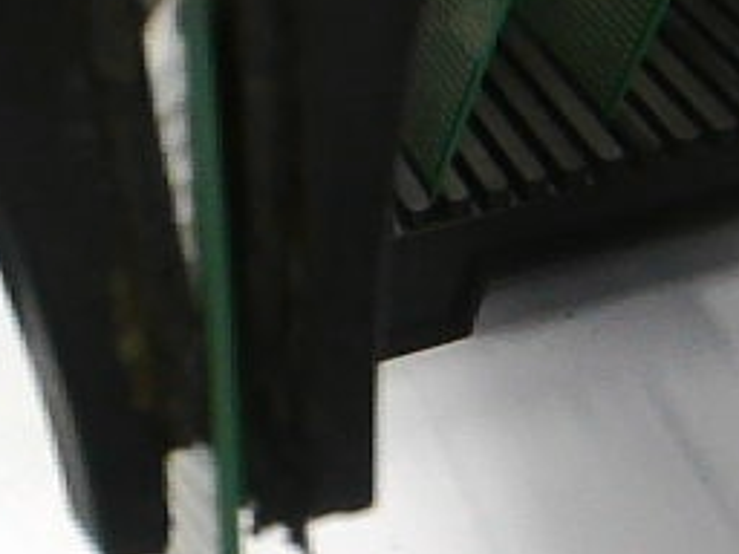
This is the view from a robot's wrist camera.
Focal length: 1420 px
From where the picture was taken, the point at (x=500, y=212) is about 0.338 metres away.
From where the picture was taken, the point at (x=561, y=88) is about 0.365 metres away.
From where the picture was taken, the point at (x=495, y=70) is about 0.372 metres away.
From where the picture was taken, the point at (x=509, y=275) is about 0.349 metres away.
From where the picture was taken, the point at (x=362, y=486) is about 0.098 metres away.
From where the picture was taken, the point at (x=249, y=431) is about 0.098 metres away.
